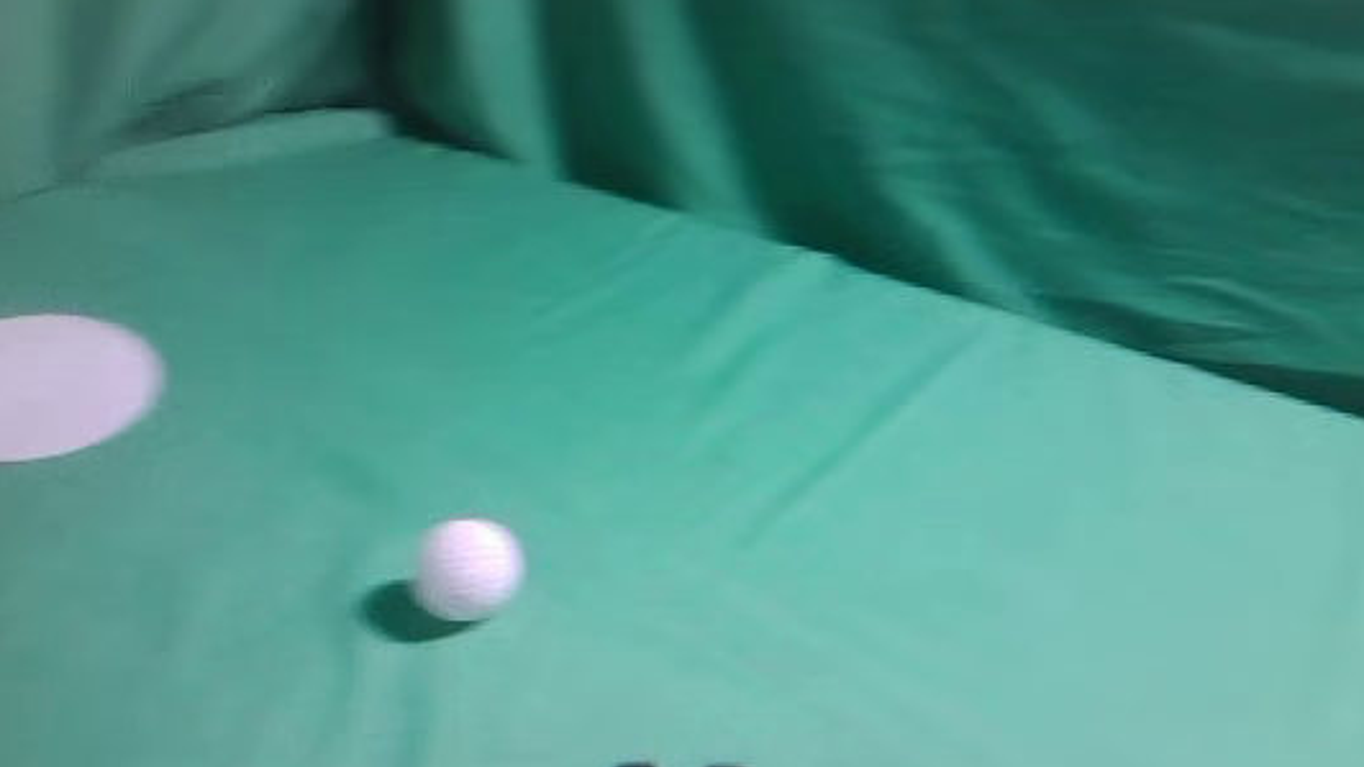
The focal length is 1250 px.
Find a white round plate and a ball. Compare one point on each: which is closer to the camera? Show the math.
White round plate: pixel (26, 386), depth ≈ 63.8 cm
Ball: pixel (473, 565), depth ≈ 48.9 cm
Depths: 48.9 < 63.8
Closer to the camera: ball
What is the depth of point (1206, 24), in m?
0.662
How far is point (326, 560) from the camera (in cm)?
54.2
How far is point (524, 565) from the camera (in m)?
0.544
